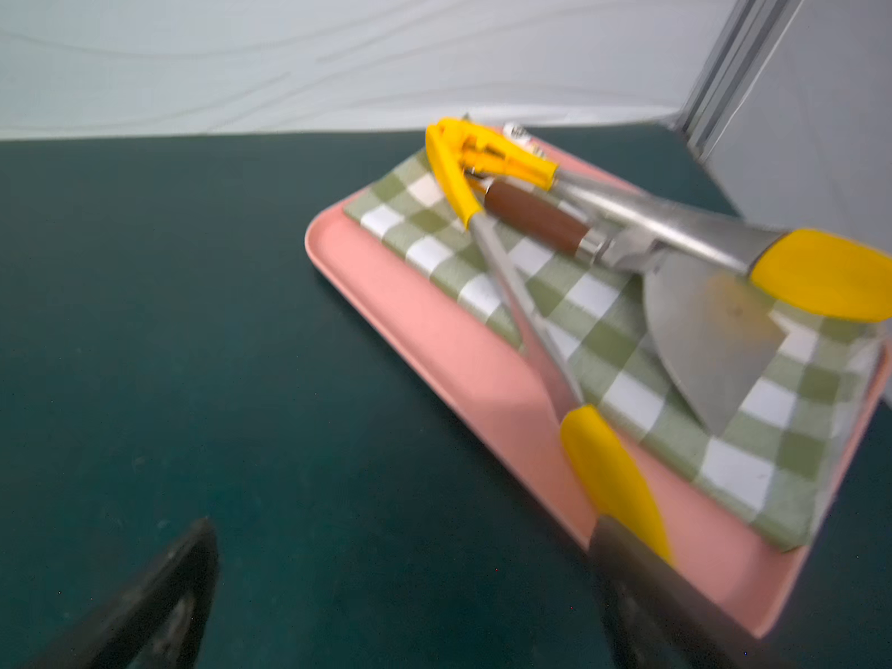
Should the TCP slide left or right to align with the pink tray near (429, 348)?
right

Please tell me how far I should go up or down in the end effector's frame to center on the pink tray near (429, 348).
down 2 cm

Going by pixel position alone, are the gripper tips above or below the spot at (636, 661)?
above

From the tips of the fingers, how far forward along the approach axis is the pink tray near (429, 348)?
13 cm

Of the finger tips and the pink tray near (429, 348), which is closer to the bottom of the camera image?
the finger tips

